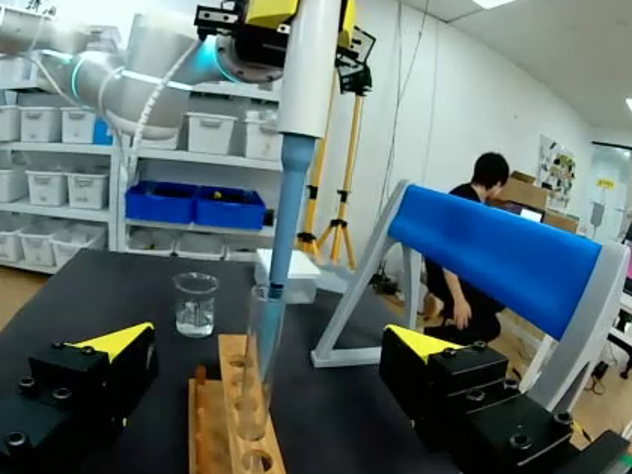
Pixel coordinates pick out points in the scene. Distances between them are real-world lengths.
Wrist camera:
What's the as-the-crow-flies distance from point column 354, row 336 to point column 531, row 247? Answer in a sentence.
The vector from point column 354, row 336 to point column 531, row 247 has a length of 0.37 metres.

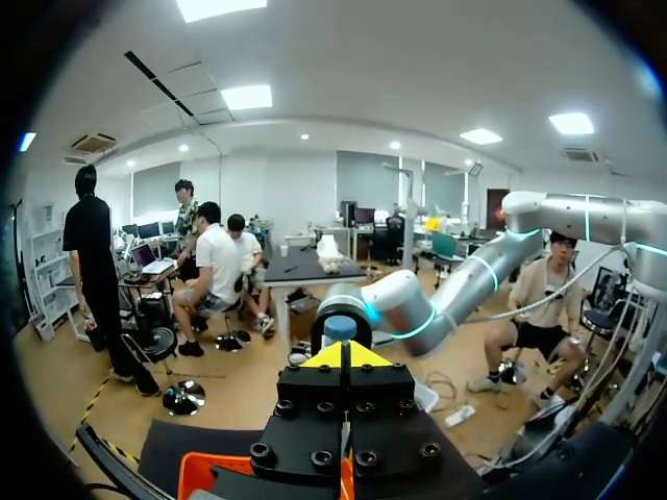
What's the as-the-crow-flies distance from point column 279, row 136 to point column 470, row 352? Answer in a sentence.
The vector from point column 279, row 136 to point column 470, row 352 has a length of 4.28 metres.

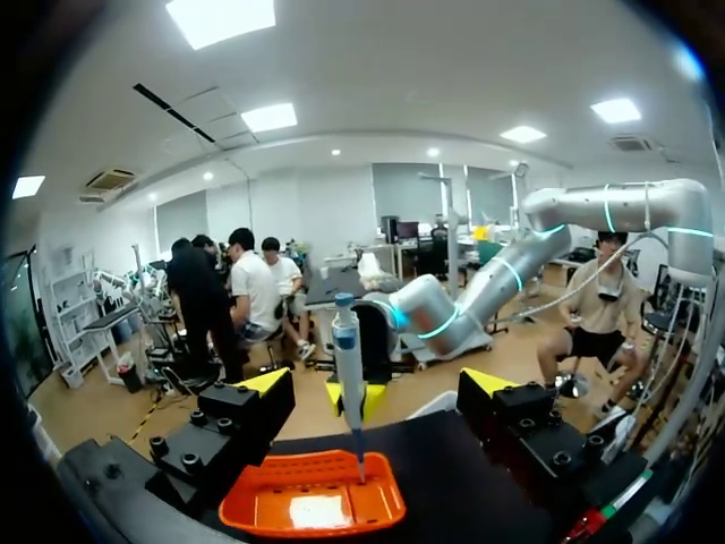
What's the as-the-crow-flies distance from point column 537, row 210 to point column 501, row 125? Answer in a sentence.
The vector from point column 537, row 210 to point column 501, row 125 has a length of 3.45 metres.

